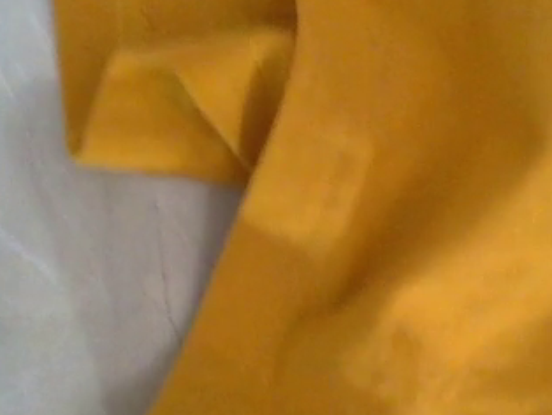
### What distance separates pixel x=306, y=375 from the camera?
0.156 meters

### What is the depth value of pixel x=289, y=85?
0.149 meters

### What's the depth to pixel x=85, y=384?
0.163 meters

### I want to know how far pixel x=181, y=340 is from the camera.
0.169 meters

